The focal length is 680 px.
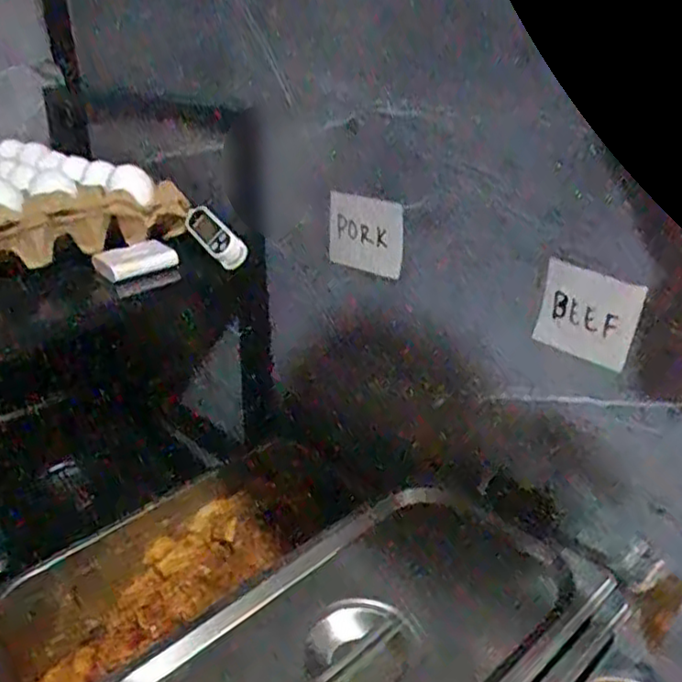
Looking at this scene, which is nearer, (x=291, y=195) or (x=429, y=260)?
(x=429, y=260)

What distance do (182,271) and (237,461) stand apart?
0.190m

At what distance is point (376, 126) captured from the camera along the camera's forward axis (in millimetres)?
488

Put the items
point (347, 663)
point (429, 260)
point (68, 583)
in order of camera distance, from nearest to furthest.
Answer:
point (347, 663)
point (429, 260)
point (68, 583)

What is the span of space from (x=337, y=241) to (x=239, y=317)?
0.138 m

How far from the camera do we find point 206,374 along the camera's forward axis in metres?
0.633

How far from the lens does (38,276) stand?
0.541 meters

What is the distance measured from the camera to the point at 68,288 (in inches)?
21.58

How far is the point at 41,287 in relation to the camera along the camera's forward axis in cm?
53.6

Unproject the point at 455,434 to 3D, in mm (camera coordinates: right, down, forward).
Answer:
(86, 71, 515)

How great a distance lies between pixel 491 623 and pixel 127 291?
366 mm

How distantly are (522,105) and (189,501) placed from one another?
1.435 ft

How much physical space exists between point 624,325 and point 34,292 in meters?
0.431

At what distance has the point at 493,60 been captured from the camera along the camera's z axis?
1.372 feet

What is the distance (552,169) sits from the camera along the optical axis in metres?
0.413

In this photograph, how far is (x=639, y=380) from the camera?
1.317 ft

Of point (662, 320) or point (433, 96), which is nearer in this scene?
point (662, 320)

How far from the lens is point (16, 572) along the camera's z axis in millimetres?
551

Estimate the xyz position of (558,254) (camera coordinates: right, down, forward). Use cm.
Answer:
(13.2, -5.3, 41.5)

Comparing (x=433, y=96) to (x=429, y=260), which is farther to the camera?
(x=429, y=260)

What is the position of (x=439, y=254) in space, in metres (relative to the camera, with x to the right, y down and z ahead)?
(0.072, -0.063, 0.496)

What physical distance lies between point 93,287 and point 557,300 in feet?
1.139

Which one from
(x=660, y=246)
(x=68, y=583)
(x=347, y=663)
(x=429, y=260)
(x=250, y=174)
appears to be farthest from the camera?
(x=250, y=174)
